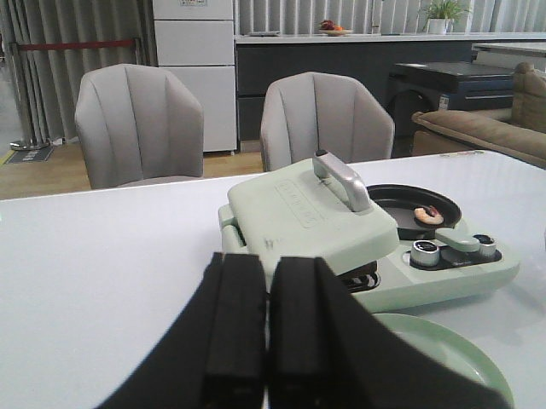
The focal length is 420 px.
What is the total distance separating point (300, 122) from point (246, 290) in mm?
1423

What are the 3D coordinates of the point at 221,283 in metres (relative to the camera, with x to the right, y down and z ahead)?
(-0.012, 0.023, 0.098)

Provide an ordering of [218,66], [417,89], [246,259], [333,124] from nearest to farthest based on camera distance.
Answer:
[246,259]
[333,124]
[417,89]
[218,66]

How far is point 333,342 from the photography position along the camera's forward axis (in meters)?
0.08

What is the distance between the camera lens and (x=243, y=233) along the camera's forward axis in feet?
1.78

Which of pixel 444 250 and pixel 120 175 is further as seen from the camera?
pixel 120 175

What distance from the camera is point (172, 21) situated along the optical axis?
10.128 feet

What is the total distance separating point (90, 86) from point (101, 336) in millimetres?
1323

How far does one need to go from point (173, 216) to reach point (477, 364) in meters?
0.54

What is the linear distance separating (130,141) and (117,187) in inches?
7.70

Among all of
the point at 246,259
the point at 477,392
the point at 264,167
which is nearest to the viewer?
the point at 477,392

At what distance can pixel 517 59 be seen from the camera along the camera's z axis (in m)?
2.31

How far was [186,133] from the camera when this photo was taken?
173.9 cm

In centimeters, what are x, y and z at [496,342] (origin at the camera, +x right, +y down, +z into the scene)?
(25.7, 18.2, 48.6)

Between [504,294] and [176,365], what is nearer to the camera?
[176,365]

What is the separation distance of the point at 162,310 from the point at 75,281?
0.15 metres

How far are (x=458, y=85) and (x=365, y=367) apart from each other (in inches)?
88.09

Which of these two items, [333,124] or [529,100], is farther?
[529,100]

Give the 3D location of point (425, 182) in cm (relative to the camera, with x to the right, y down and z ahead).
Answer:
(34.2, -0.6, 94.7)

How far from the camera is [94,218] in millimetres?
778

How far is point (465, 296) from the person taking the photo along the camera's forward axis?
20.53 inches

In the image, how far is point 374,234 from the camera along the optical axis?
0.46 metres

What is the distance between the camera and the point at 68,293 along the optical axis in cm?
56.9
